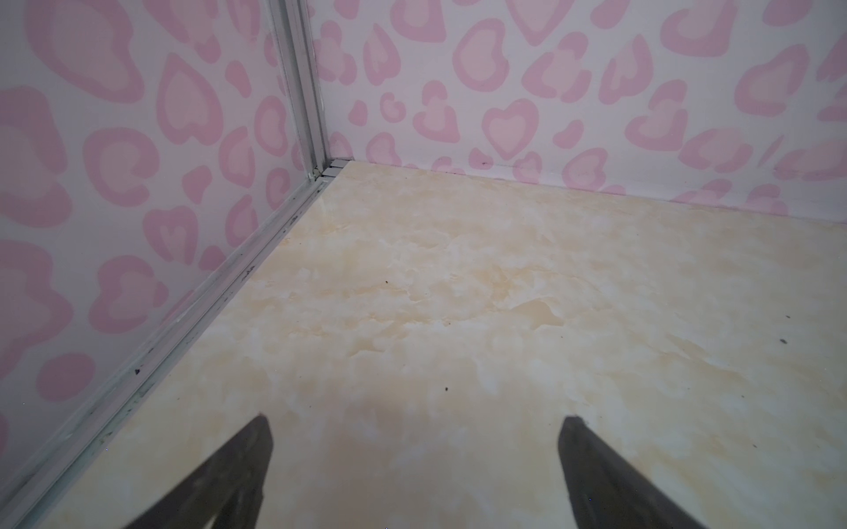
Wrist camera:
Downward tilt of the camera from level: 43°
